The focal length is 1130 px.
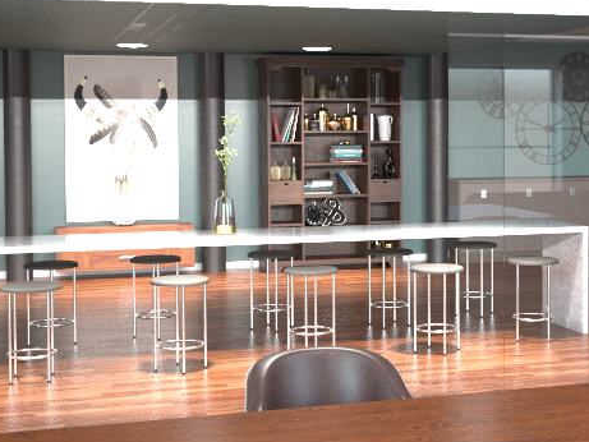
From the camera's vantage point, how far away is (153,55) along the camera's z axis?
1061cm

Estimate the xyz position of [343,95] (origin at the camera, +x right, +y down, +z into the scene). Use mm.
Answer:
(462, -1194, 10721)

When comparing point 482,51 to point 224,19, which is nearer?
point 482,51

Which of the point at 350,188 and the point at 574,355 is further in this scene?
the point at 350,188

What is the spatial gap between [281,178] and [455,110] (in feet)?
18.4

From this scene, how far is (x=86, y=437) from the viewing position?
246 cm

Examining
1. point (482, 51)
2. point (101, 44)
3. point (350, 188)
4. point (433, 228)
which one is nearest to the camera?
point (482, 51)

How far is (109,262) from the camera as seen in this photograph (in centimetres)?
1033

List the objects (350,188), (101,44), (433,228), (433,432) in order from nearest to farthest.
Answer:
(433,432) < (433,228) < (101,44) < (350,188)

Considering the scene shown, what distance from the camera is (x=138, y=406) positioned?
564 cm

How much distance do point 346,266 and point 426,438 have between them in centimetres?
859

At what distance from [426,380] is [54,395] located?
191cm

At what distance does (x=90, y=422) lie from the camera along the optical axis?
5.38 m

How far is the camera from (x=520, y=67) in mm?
5198

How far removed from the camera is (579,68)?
5.26m

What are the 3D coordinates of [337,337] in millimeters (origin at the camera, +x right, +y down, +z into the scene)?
(282, 745, 7297)

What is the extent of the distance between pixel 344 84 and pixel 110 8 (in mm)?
4427

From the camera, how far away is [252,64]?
426 inches

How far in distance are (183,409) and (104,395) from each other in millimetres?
543

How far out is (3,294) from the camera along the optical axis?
9496 millimetres

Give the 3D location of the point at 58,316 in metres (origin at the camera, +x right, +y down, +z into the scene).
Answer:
(-1.67, 0.67, 8.36)

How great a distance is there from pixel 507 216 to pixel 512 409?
2.74 m

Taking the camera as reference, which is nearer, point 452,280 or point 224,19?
point 452,280
